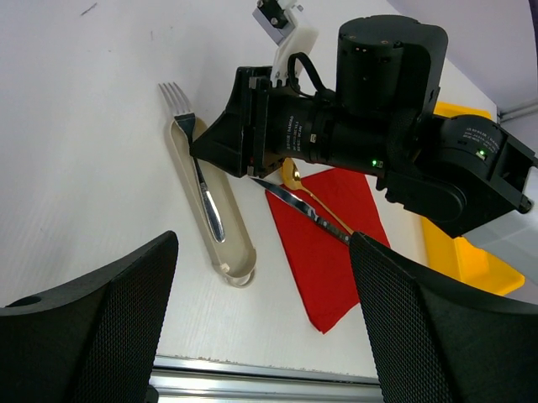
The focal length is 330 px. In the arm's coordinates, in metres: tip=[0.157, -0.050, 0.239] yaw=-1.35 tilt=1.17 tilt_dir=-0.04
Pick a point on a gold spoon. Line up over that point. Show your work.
Gold spoon: at (290, 174)
Where the gripper would land: (145, 261)
Error right in the picture ≈ 0.171 m
Error up in the picture ≈ 0.117 m
Picture right, in the arm's axes = (cos(yaw), sin(yaw)) = (cos(-1.35), sin(-1.35)) = (0.219, -0.976)
Picture up, in the arm's axes = (-sin(yaw), cos(yaw)) = (0.976, 0.219)
Move = error right × picture right + error up × picture up = 0.171 × (0.219, -0.976) + 0.117 × (0.976, 0.219) = (0.152, -0.141) m
Goal = tip + move = (0.157, -0.050) + (0.152, -0.141) = (0.309, -0.191) m
Distance to move = √(0.152² + (-0.141)²) = 0.207 m
Lined up to begin with (within 0.02 m)? 0.207 ≥ 0.02, so no
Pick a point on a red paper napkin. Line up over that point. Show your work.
Red paper napkin: at (318, 258)
Where the gripper would land: (145, 261)
Error right in the picture ≈ 0.229 m
Error up in the picture ≈ 0.011 m
Picture right, in the arm's axes = (cos(yaw), sin(yaw)) = (cos(-1.35), sin(-1.35)) = (0.219, -0.976)
Picture up, in the arm's axes = (-sin(yaw), cos(yaw)) = (0.976, 0.219)
Move = error right × picture right + error up × picture up = 0.229 × (0.219, -0.976) + 0.011 × (0.976, 0.219) = (0.061, -0.221) m
Goal = tip + move = (0.157, -0.050) + (0.061, -0.221) = (0.218, -0.271) m
Distance to move = √(0.061² + (-0.221)²) = 0.229 m
Lined up to begin with (within 0.02 m)? 0.229 ≥ 0.02, so no
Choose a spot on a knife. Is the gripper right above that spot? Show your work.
Knife: at (287, 196)
Where the gripper would land: (145, 261)
Error right in the picture ≈ 0.174 m
Error up in the picture ≈ 0.090 m
Picture right, in the arm's axes = (cos(yaw), sin(yaw)) = (cos(-1.35), sin(-1.35)) = (0.219, -0.976)
Picture up, in the arm's axes = (-sin(yaw), cos(yaw)) = (0.976, 0.219)
Move = error right × picture right + error up × picture up = 0.174 × (0.219, -0.976) + 0.090 × (0.976, 0.219) = (0.126, -0.150) m
Goal = tip + move = (0.157, -0.050) + (0.126, -0.150) = (0.283, -0.200) m
Distance to move = √(0.126² + (-0.150)²) = 0.196 m
Lined up (within 0.02 m)? 0.196 ≥ 0.02, so no
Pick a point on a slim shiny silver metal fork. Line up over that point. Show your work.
Slim shiny silver metal fork: at (176, 98)
Where the gripper would land: (145, 261)
Error right in the picture ≈ 0.018 m
Error up in the picture ≈ 0.186 m
Picture right, in the arm's axes = (cos(yaw), sin(yaw)) = (cos(-1.35), sin(-1.35)) = (0.219, -0.976)
Picture up, in the arm's axes = (-sin(yaw), cos(yaw)) = (0.976, 0.219)
Move = error right × picture right + error up × picture up = 0.018 × (0.219, -0.976) + 0.186 × (0.976, 0.219) = (0.185, 0.023) m
Goal = tip + move = (0.157, -0.050) + (0.185, 0.023) = (0.342, -0.027) m
Distance to move = √(0.185² + 0.023²) = 0.186 m
Lined up to begin with (within 0.02 m)? 0.186 ≥ 0.02, so no
